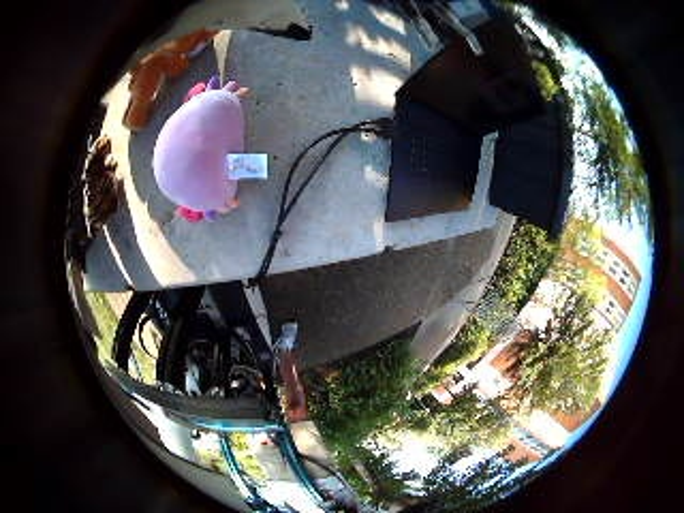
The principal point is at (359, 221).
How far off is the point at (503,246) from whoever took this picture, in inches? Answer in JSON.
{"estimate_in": 104.1}
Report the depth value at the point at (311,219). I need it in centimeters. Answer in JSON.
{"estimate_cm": 25.8}
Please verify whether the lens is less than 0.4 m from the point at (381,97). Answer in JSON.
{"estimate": true}
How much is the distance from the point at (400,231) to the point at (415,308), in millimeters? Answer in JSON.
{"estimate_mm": 1598}
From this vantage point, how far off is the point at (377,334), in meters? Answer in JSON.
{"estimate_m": 1.481}
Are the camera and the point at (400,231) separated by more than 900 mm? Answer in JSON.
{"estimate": false}
